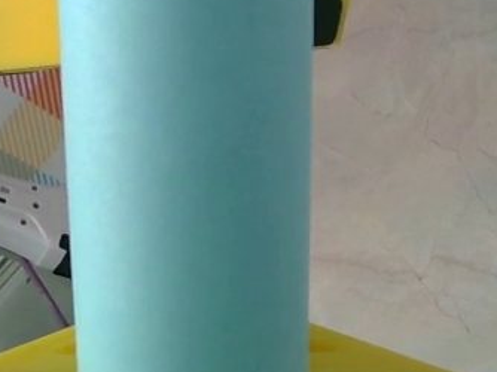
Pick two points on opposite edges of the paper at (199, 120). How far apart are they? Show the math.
True size ≈ 2.3 cm
Opposite edges: (64, 120), (310, 120)
Size in pixels = 310 − 64 = 246 px
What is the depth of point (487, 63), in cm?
47.0
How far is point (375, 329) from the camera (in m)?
0.422
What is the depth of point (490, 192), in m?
0.411
